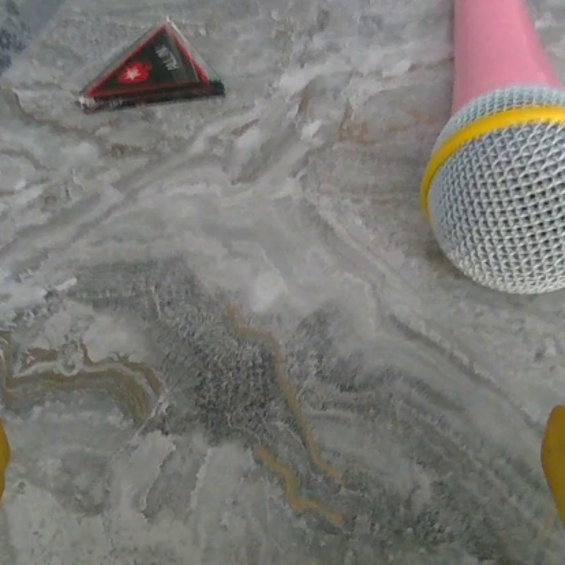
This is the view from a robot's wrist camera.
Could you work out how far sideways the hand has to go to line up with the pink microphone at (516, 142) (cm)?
right by 5.9 centimetres

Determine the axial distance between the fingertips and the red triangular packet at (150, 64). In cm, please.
~19.0 centimetres

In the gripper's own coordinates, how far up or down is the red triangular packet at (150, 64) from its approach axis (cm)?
up by 3.7 centimetres

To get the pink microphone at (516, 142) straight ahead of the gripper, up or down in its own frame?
up

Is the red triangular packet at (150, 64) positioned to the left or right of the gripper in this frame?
left

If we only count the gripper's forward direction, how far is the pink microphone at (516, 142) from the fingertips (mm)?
~58 millimetres

